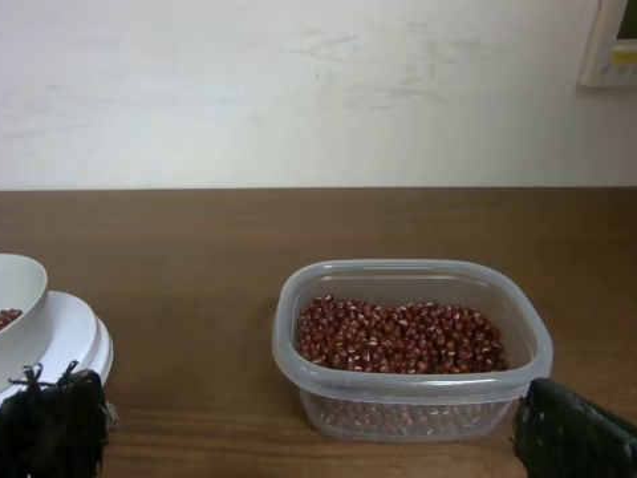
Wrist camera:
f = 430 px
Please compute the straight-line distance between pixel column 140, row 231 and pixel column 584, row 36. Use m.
0.596
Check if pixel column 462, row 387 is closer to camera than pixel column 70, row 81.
Yes.
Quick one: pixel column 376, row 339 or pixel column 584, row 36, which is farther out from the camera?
pixel column 584, row 36
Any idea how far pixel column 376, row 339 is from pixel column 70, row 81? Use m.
0.527
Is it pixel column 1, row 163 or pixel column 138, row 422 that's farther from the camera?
pixel column 1, row 163
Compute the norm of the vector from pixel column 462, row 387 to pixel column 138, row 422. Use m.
0.210
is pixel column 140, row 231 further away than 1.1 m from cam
No.
